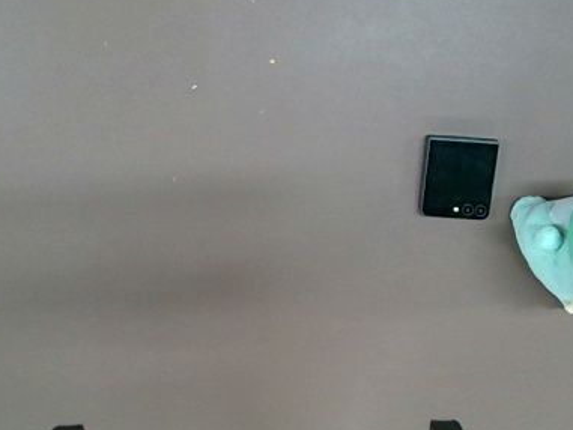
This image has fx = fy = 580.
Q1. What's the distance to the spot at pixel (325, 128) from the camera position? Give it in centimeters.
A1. 59.2

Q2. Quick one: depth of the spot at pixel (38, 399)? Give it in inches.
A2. 26.3

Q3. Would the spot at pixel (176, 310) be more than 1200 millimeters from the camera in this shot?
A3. No.

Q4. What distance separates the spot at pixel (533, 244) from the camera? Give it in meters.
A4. 0.540

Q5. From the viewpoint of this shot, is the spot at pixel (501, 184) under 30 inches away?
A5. Yes.

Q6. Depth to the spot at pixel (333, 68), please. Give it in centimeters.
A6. 58.0

